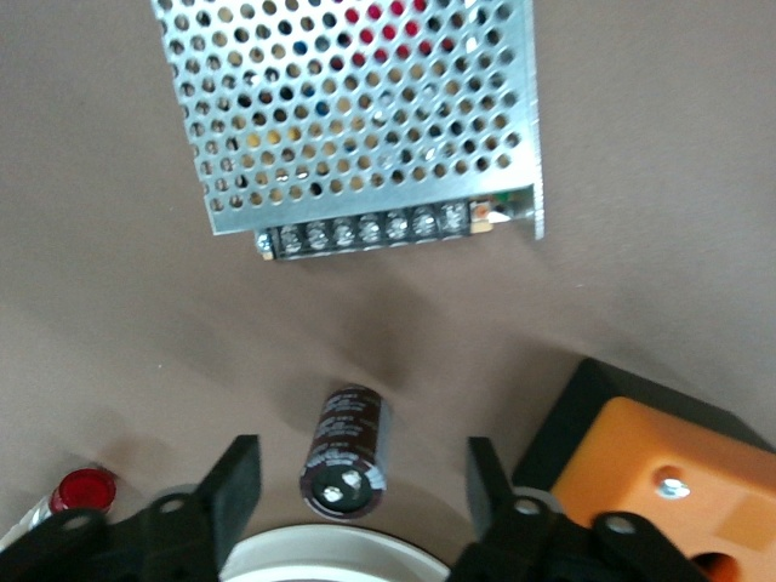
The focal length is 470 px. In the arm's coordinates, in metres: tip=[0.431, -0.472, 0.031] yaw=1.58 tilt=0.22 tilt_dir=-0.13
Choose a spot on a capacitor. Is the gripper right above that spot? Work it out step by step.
Capacitor: at (348, 452)
Where the gripper would land: (362, 473)
Error right in the image ≈ -0.003 m
Error up in the image ≈ 0.014 m
Image right, in the arm's axes = (cos(yaw), sin(yaw)) = (cos(1.58), sin(1.58)) = (-0.009, 1.000)
Image up, in the arm's axes = (-sin(yaw), cos(yaw)) = (-1.000, -0.009)
Move = error right * image right + error up * image up = -0.003 * (-0.009, 1.000) + 0.014 * (-1.000, -0.009) = (-0.014, -0.003) m
Target = tip + move = (0.431, -0.472) + (-0.014, -0.003) = (0.417, -0.475) m
Distance to move = sqrt((-0.014)^2 + (-0.003)^2) = 0.014 m
Lined up (within 0.02 m)? 0.014 < 0.02, so yes
